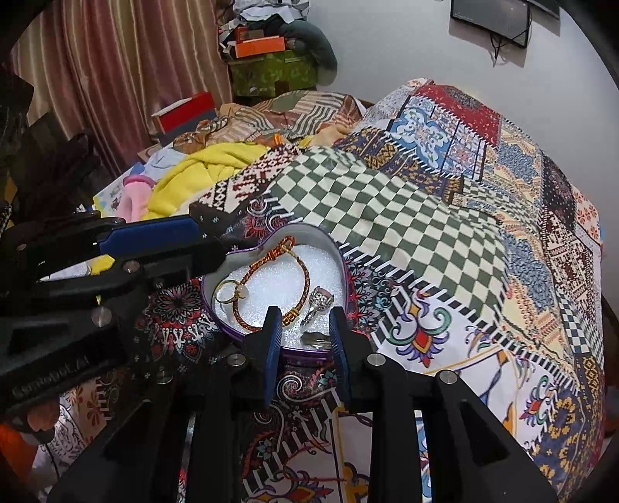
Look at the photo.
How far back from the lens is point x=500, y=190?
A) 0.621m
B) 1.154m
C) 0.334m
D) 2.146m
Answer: C
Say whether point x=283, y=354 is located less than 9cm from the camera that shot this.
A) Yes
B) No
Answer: B
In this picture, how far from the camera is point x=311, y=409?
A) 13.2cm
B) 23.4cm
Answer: A
